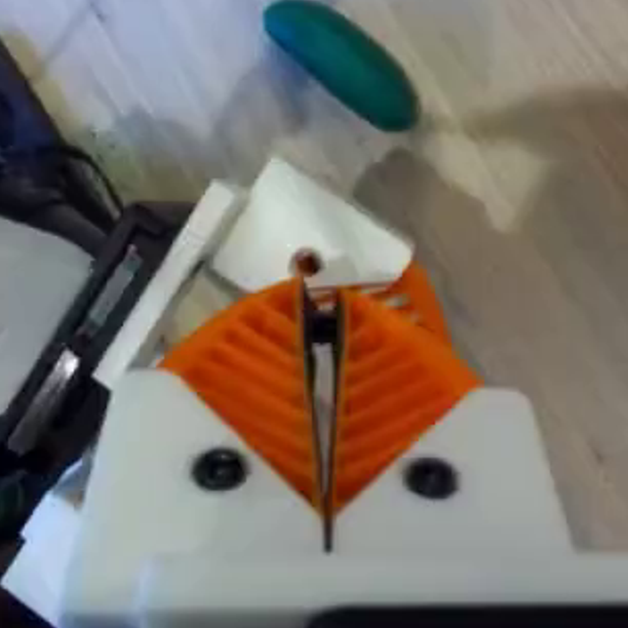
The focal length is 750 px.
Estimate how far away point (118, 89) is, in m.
0.426
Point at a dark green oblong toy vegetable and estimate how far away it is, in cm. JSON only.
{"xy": [341, 58], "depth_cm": 35.6}
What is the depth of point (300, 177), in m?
0.228
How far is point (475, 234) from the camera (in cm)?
38.3
